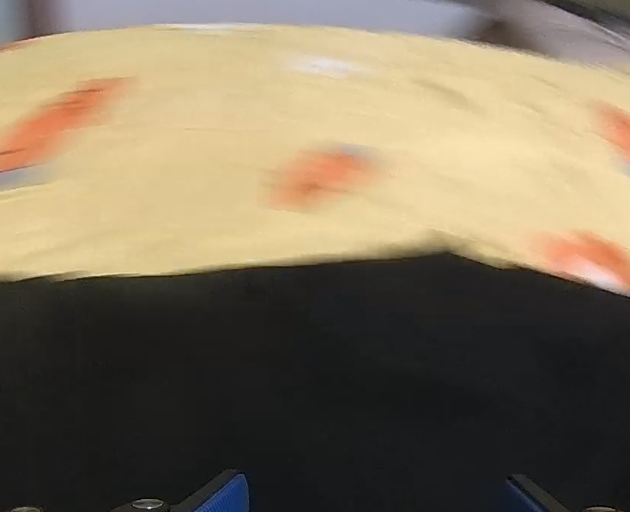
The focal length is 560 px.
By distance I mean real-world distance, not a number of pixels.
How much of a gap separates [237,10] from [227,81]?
0.887 meters

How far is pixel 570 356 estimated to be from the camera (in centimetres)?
25.5

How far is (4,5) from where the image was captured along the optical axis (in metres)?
1.102

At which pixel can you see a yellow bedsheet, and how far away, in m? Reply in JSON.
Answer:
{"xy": [314, 143], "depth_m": 0.440}

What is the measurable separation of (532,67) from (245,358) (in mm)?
579

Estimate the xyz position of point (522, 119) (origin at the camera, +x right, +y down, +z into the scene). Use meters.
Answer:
(0.196, -0.138, 0.517)

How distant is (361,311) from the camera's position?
289 mm

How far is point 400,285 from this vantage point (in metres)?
0.301

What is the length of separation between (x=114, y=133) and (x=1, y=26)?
3.262ft

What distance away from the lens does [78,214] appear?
355mm

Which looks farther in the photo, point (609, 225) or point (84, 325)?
point (609, 225)

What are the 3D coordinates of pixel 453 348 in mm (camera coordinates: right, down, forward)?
(66, 44, 266)

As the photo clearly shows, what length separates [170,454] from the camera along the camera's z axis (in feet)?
0.736

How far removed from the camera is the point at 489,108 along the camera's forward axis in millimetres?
530

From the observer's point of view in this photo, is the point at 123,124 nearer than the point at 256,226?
No

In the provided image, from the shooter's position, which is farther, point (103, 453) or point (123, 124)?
point (123, 124)

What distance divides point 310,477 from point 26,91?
20.10 inches

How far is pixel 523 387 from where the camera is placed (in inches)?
9.61
